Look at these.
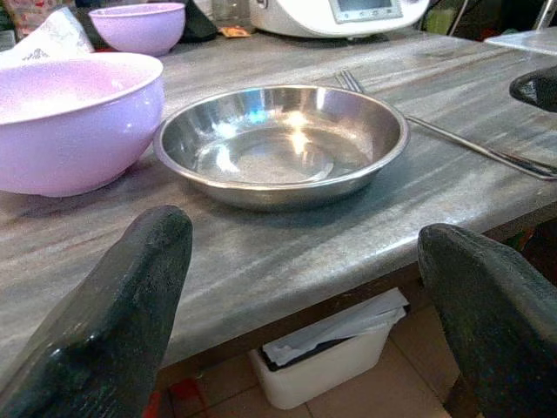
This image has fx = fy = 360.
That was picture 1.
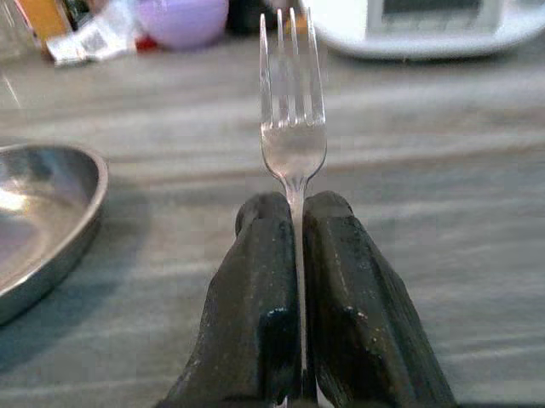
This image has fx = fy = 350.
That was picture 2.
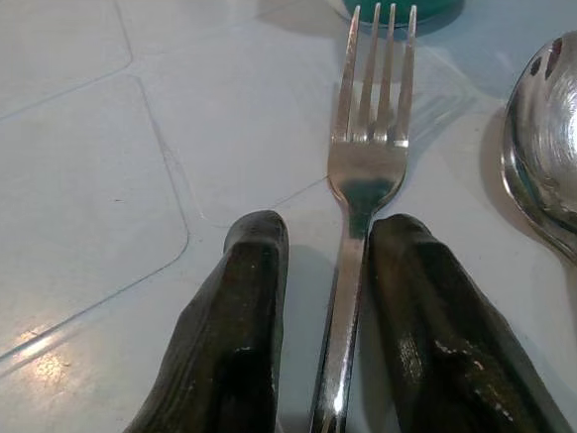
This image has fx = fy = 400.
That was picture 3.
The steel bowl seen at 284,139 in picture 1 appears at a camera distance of 257 millimetres.
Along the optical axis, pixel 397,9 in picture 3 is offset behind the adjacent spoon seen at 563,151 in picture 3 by 56 millimetres.
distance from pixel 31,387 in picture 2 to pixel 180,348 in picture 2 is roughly 54 millimetres
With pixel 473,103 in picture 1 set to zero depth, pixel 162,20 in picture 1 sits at 190 millimetres.
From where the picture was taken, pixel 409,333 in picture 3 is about 71 millimetres away.
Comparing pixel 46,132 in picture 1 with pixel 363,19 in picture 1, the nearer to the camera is pixel 46,132 in picture 1.
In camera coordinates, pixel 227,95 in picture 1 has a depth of 264 millimetres.
